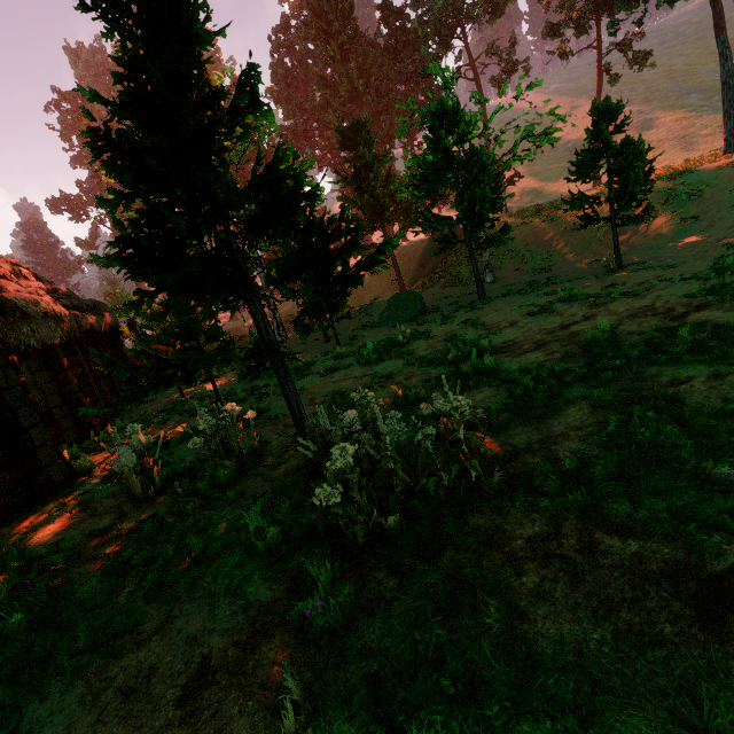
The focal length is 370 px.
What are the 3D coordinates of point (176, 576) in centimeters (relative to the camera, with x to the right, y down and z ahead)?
(-205, 225, 395)

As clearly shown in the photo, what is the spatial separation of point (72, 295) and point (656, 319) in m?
19.3

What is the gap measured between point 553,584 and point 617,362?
13.5ft

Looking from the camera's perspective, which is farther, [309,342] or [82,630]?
[309,342]

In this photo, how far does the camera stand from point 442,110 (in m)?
15.5

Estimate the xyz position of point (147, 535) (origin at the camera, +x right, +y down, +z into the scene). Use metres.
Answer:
(-2.88, 2.20, 4.81)

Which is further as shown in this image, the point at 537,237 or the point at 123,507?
the point at 537,237

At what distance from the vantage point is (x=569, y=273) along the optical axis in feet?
57.5

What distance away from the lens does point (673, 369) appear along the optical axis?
4.96 meters

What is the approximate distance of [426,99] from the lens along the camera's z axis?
42375 millimetres

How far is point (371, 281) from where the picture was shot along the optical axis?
3812cm

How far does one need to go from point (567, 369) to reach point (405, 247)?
34.1 meters

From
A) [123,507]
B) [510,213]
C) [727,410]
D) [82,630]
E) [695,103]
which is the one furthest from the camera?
[695,103]

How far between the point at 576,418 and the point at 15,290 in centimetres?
1486

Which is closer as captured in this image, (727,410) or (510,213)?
(727,410)

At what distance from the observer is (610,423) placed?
13.1ft

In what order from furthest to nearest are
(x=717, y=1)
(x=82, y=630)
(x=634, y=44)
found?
1. (x=634, y=44)
2. (x=717, y=1)
3. (x=82, y=630)

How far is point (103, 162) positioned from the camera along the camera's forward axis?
3.31 m

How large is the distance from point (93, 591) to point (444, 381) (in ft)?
15.2

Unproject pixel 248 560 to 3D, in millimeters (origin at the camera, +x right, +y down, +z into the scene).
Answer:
(-1236, 2012, 3820)

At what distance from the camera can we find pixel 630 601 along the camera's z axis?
2256 millimetres

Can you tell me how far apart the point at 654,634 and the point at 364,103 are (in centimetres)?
5329

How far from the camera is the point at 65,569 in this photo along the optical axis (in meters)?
4.46
